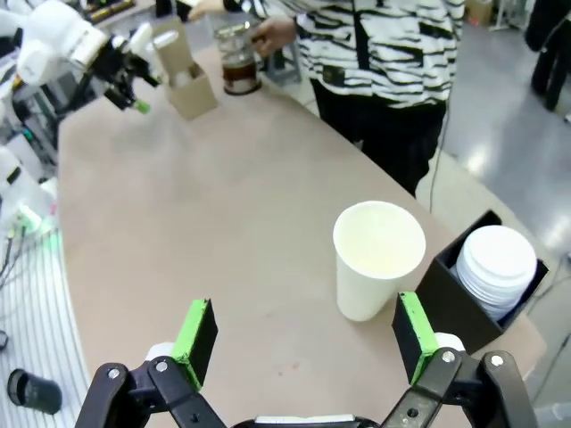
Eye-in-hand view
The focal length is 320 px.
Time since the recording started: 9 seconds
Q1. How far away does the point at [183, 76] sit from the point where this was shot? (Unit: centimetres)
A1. About 72.6 centimetres from the camera.

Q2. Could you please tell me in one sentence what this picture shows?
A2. A black gripper with green-tipped fingers is held over a tan table near a pale cup, while a person in a black-and-white striped top stands on the far side.

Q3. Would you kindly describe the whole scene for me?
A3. A tan tabletop holds a pale cup, a dark box with white lids or cups stacked in it, and a glass pot of dark liquid beside a cardboard-coloured box. A person in a black-and-white striped top has a hand on the glass pot, and a white robot arm reaches in from the upper left. The black gripper with green on its fingers is in the foreground, and a shiny grey floor is visible beyond the table.

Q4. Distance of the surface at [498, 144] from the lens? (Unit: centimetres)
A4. It's roughly 183.5 centimetres from the lens.

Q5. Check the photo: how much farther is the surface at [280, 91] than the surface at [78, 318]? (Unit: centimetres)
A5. Close to 30.0 centimetres.

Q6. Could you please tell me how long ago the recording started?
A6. The recording started 9 seconds ago.

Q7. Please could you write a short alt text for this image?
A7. A gripper with green fingertips above a table with a pale cup, with a person in a striped top behind it.

